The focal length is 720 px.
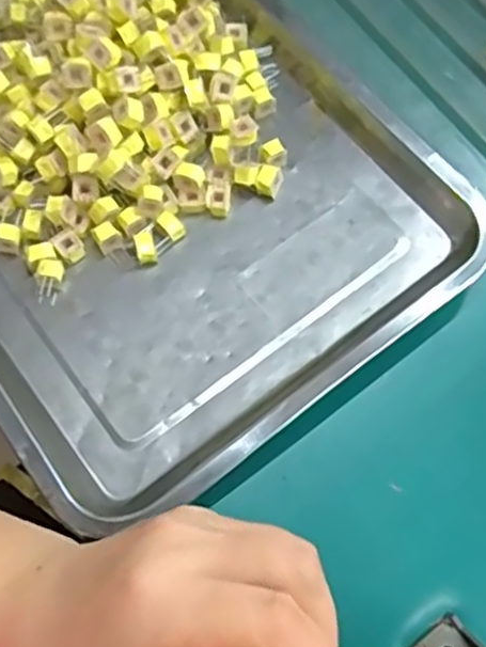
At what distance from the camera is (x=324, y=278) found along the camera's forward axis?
416mm

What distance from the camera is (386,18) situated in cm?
49.7

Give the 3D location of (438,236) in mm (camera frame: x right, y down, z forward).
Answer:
(115, -51, 419)

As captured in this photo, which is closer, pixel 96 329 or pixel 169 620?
pixel 169 620

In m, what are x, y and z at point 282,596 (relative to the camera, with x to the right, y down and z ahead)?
(0.012, 0.080, 0.212)

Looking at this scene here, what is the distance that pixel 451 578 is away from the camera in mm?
366

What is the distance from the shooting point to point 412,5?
0.499 m

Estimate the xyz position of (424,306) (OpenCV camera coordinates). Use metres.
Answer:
(0.098, -0.009, 0.383)

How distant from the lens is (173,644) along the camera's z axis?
0.209m

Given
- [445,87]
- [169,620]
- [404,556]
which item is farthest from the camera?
[445,87]

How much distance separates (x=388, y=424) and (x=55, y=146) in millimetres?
247

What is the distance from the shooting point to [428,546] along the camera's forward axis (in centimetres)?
37.2

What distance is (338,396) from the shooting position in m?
0.394

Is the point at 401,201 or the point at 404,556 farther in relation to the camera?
the point at 401,201

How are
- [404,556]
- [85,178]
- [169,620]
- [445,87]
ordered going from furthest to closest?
[445,87], [85,178], [404,556], [169,620]

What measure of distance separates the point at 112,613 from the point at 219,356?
0.655 ft

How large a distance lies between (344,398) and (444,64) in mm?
248

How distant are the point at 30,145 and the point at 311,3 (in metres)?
0.225

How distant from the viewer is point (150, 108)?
16.71 inches

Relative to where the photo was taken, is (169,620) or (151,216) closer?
(169,620)

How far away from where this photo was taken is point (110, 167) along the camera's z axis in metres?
0.395

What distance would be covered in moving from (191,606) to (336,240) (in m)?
0.264

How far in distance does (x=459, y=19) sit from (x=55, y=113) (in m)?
0.287
